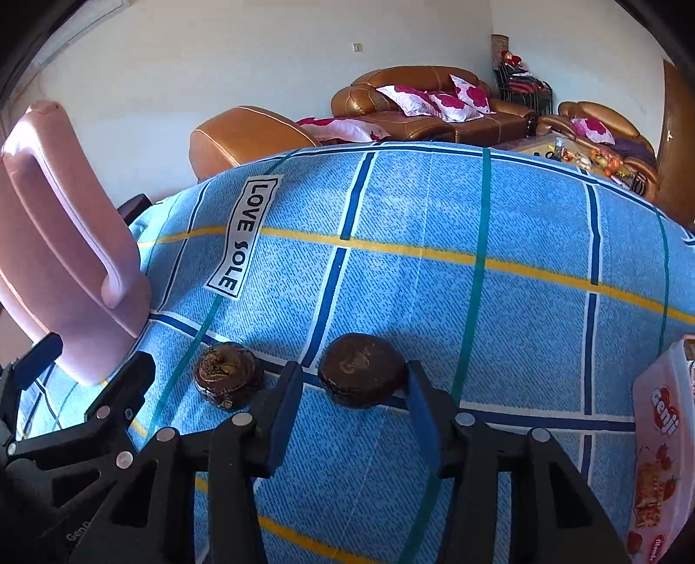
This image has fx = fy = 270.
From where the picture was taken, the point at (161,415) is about 12.3 centimeters away.
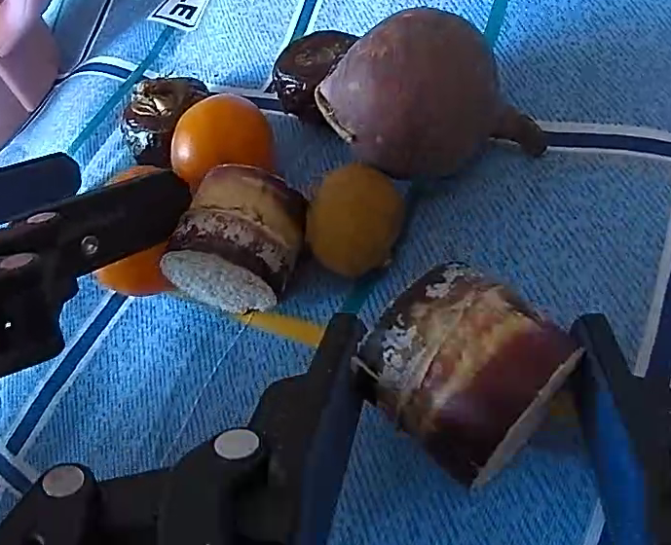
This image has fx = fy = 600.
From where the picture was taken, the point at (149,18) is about 26.9 centimeters away.
